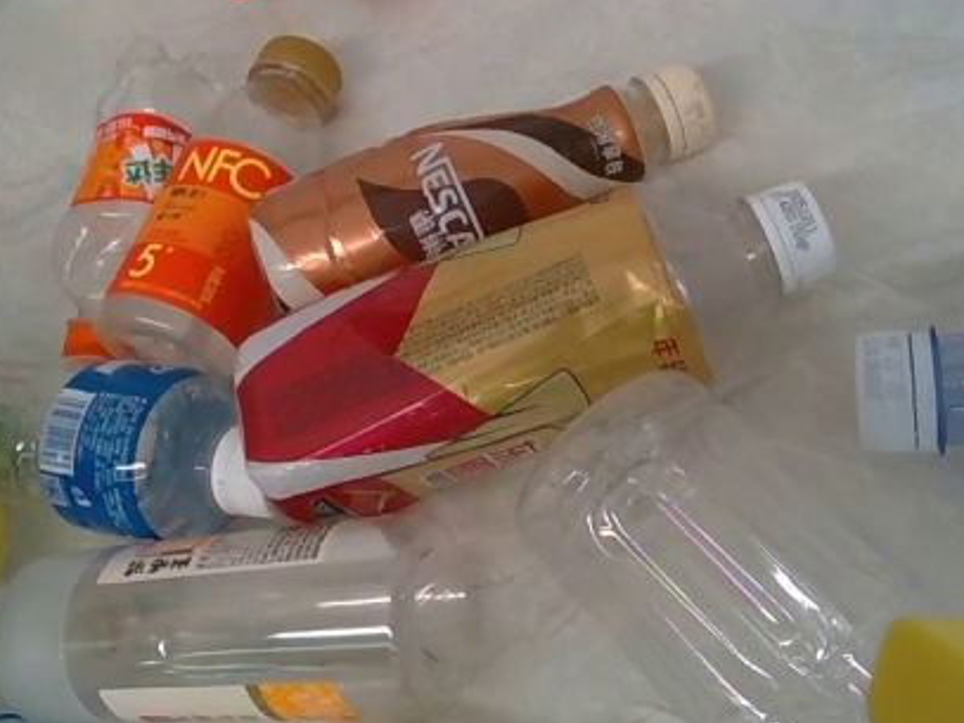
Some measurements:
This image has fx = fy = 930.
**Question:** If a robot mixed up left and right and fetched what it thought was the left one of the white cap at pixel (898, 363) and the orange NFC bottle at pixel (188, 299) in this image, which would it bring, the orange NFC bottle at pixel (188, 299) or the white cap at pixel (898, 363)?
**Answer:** the white cap

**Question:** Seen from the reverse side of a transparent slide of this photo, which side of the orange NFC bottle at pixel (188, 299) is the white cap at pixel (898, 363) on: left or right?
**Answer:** left

